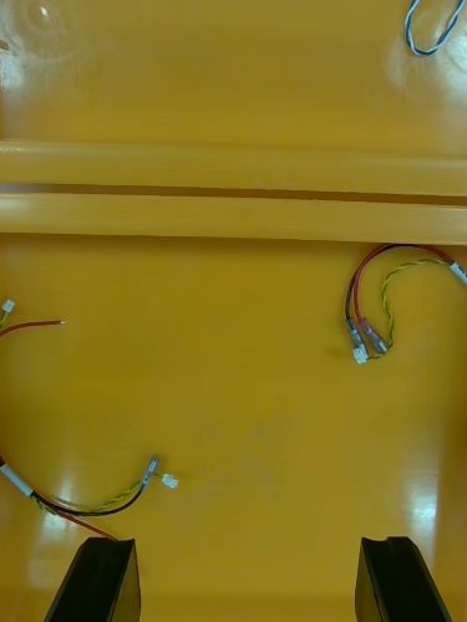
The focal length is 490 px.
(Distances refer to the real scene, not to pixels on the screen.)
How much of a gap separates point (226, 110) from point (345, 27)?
6.6 centimetres

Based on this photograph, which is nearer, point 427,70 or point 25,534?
point 427,70

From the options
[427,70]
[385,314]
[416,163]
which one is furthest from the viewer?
[385,314]

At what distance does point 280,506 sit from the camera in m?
0.291

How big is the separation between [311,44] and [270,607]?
325mm

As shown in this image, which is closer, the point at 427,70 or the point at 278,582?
the point at 427,70

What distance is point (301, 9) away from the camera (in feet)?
0.734

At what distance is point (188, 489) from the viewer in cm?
28.9

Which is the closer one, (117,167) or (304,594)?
(117,167)

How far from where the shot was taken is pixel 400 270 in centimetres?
25.5

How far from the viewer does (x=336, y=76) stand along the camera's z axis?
9.09 inches

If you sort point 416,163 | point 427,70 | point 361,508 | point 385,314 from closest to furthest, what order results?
point 416,163
point 427,70
point 385,314
point 361,508

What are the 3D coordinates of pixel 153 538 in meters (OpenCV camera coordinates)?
(-0.048, 0.138, 0.298)

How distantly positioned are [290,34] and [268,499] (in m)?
0.249

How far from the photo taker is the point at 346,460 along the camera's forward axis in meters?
0.283

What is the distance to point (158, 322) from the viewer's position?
26.4 cm

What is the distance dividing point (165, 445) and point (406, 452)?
0.140 meters

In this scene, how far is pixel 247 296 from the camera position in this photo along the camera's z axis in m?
0.260

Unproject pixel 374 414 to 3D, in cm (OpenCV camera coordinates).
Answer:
(8.0, 5.9, 27.6)

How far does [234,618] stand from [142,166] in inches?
11.22

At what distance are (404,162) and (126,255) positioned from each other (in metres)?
0.143

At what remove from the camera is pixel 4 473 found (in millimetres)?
285

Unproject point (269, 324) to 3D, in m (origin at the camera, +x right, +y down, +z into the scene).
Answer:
(0.019, 0.007, 0.263)
